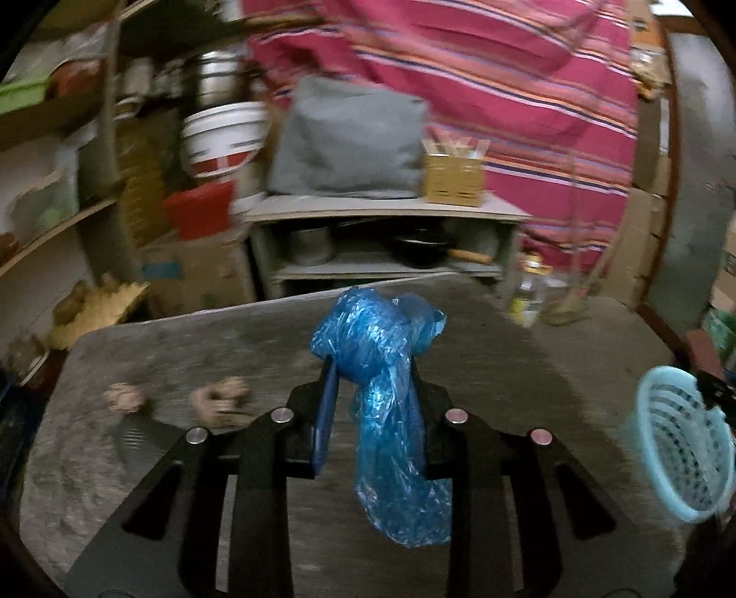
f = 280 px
<question>Tell me the distance from the viewpoint to the surface at x=537, y=393. I need it in centimetres.</question>
<answer>25.1cm</answer>
<question>distance from camera to the surface at x=527, y=88, in centimetres?</question>
<answer>80.5cm</answer>
<question>How far away does the surface at x=362, y=129 sit from the point where this was shot, in centimetres?</question>
<answer>67.1cm</answer>
<question>For this image, is the surface at x=498, y=296 less than 200cm away from the camera? True or false?</question>
<answer>true</answer>
<question>Estimate the distance from the camera to the surface at x=586, y=452. I need it in centimetres.</question>
<answer>17.6cm</answer>
<question>How far off is the surface at x=234, y=203 from the surface at x=586, y=452, in centimetres?</question>
<answer>101.1cm</answer>
